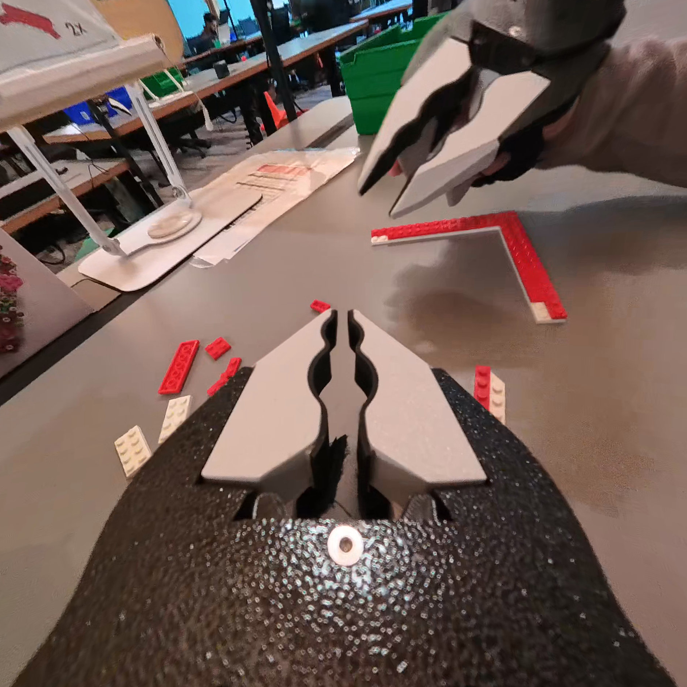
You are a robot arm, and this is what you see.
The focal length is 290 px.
- From the camera's point of view, is the grey table located at (257, 280) more than 0.7 metres away? Return a boolean.
- False
- What is the direct line distance between the grey table located at (257, 280) and the spot at pixel (137, 328)?
- 0.121 metres.
- Guess how far the spot at pixel (137, 328) is from the lens.
- 0.277 metres.
- distance from camera to the spot at pixel (62, 443)?
- 0.208 metres.
